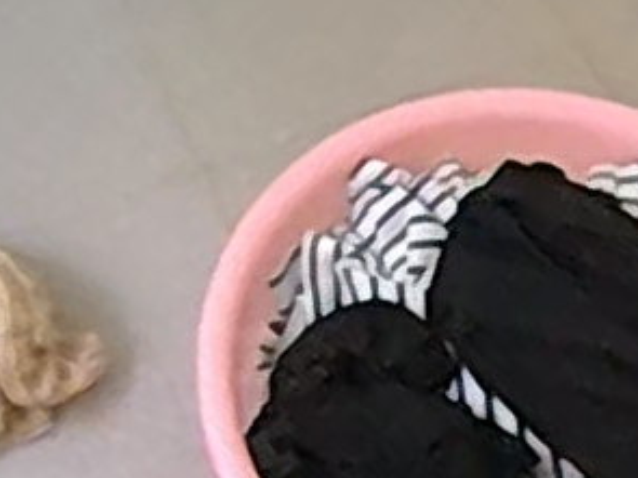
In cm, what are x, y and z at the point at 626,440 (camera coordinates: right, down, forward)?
(17.1, 11.3, 80.7)

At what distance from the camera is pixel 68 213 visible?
44.43 inches

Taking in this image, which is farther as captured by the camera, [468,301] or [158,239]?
[158,239]

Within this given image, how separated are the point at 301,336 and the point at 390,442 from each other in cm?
8.5

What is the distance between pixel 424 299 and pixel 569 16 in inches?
16.91

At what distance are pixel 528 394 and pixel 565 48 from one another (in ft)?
1.400

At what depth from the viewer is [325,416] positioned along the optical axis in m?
0.794

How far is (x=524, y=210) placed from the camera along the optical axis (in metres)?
0.814

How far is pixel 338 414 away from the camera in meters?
0.795

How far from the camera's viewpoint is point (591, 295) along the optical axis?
807mm

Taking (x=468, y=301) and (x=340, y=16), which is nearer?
(x=468, y=301)

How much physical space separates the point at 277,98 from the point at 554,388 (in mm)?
402

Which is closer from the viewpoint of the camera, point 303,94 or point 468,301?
point 468,301

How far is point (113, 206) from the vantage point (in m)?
1.125

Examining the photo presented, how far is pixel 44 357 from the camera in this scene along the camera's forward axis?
0.865m

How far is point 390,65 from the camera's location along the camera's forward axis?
1.137 metres

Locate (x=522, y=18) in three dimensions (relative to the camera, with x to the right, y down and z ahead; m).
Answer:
(0.162, -0.176, 1.162)

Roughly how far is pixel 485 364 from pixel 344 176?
148 mm

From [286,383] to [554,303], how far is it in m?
0.157

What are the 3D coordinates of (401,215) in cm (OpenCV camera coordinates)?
(4.9, -1.4, 86.0)

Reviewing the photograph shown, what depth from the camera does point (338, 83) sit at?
3.695ft
